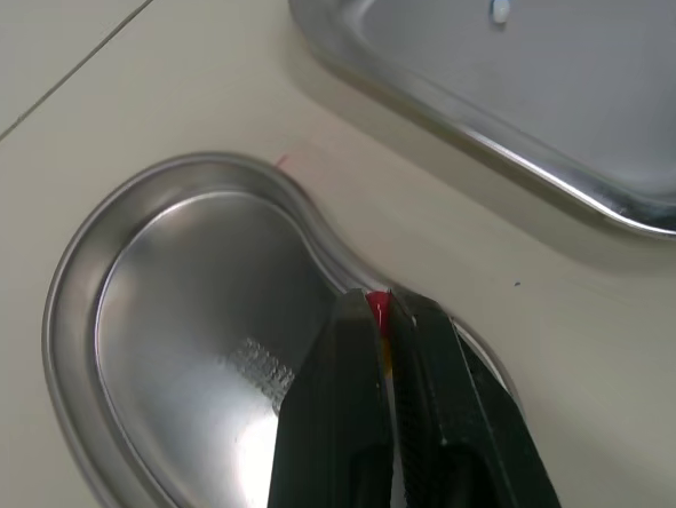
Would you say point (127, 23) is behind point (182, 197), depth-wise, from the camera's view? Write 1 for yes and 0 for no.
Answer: 1
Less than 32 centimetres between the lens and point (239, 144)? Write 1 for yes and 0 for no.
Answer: 1
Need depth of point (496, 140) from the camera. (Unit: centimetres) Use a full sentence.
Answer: The estimated depth of point (496, 140) from the camera is 15.6 centimetres.
